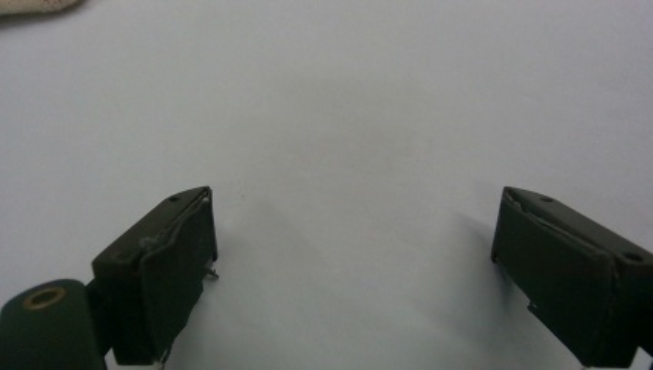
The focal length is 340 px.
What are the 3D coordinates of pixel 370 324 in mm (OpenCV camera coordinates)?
(13, 40, 96)

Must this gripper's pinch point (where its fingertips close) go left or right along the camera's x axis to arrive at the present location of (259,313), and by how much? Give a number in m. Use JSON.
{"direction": "left", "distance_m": 0.028}

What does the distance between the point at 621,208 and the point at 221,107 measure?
14.8 cm

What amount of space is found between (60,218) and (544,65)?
0.20 m

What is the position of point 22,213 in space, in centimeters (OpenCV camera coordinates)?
(-10.2, 1.0, 11.2)

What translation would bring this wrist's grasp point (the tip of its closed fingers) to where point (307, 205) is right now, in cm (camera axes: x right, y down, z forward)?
(-1.5, 0.1, 0.0)

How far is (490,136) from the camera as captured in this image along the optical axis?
0.412 feet

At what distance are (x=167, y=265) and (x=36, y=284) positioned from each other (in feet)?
0.23

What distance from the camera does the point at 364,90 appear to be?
136 mm

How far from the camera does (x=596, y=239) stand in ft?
0.21

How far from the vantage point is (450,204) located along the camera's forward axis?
0.372 ft

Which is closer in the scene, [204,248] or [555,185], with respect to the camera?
[204,248]

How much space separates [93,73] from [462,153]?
0.506 feet

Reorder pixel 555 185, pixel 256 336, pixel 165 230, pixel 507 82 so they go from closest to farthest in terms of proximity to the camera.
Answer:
pixel 165 230, pixel 256 336, pixel 555 185, pixel 507 82

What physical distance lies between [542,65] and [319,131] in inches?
3.99

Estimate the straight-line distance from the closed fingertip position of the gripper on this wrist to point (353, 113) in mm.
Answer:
39

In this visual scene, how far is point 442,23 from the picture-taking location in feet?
0.51

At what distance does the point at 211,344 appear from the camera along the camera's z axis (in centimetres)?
9.3

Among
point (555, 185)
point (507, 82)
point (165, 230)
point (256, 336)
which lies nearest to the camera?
point (165, 230)

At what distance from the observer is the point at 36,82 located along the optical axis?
0.453 feet

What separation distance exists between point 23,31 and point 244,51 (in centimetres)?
10.3

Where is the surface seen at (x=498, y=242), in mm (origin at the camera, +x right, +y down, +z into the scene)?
(47, 16, 91)

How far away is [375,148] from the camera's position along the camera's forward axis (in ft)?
0.40

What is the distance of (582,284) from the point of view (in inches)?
2.43

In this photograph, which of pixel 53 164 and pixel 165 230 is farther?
pixel 53 164

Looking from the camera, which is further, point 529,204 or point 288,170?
point 288,170

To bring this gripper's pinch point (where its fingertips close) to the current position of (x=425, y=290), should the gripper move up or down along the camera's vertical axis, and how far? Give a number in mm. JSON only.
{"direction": "down", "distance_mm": 25}
